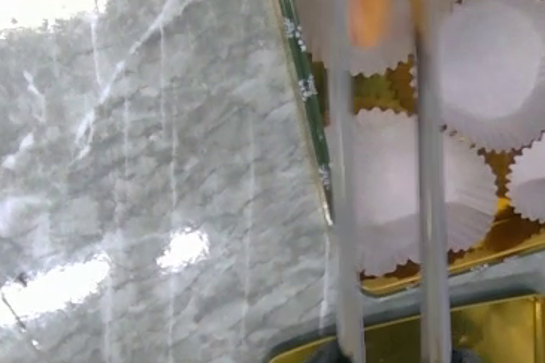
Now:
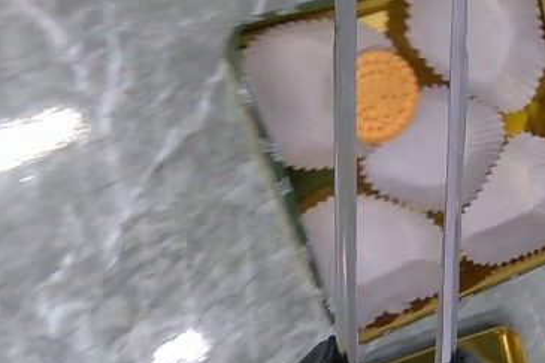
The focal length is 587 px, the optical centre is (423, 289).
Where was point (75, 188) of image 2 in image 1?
[42, 50]
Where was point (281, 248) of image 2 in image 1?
[294, 165]
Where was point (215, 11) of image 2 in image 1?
out of view
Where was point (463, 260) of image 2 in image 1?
[509, 213]
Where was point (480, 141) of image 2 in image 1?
out of view
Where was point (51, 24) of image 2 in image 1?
out of view
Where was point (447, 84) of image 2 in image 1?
out of view
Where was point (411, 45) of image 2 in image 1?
out of view
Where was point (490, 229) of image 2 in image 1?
out of view
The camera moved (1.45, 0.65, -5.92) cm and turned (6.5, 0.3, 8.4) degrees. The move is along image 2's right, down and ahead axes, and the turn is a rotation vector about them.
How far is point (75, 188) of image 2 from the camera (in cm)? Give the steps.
Match in image 1: (42, 50)
Lens distortion: too large to triangulate
Estimated depth ~ 29.6 cm
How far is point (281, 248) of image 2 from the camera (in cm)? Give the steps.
Match in image 1: (294, 165)
Lens distortion: small
Corrected for the turn = (294, 165) rotated by (-6.5, -0.3, -8.4) degrees = (281, 253)
Shift in y = 253 - 248 = 5 px, too small to triangulate
Estimated depth ~ 34.3 cm
